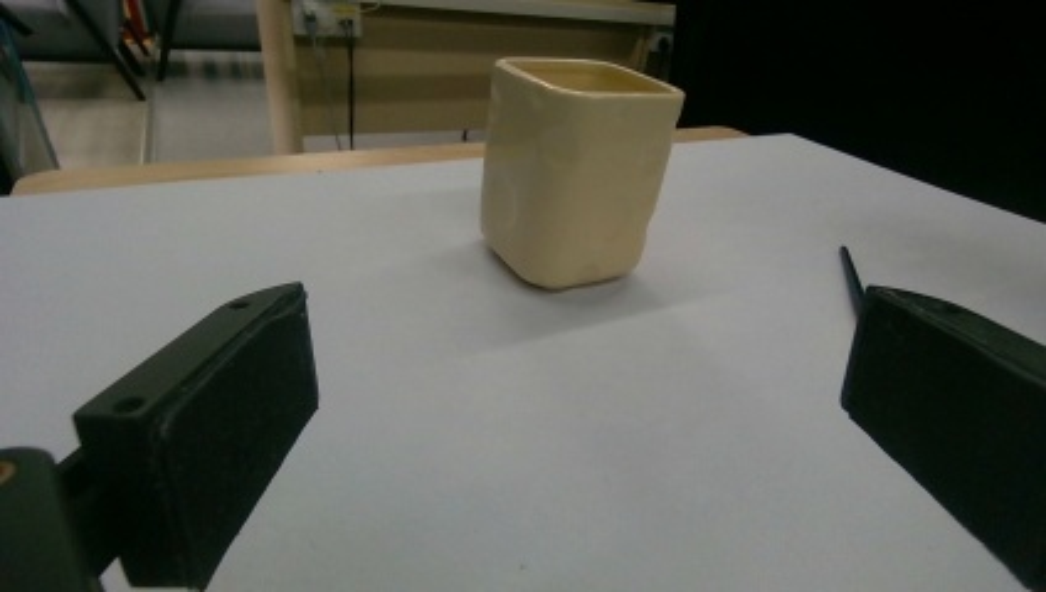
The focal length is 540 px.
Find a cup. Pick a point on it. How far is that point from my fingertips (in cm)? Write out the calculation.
Where the fingertips would meet: at (570, 305), depth ≈ 11.2 cm
Cup: at (576, 171), depth ≈ 26.2 cm
Ahead = object depth − fingertip depth = 26.2 − 11.2 = 15.0 cm
Right of the fingertips ≈ 1.6 cm
Down from the fingertips ≈ -6.3 cm
Total distance = √(ahead² + right² + down²) = √(15.0² + 1.6² + (-6.3)²) = 16.3 cm
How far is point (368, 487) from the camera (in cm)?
18.9
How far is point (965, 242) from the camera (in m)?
0.446
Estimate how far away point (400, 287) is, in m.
0.298
